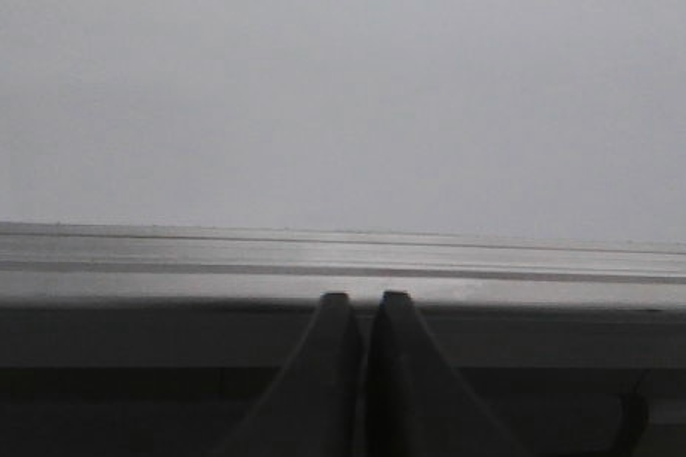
Projected onto the approach axis, the distance from the fingertips to the rail at (368, 258) comes to 6.4cm.
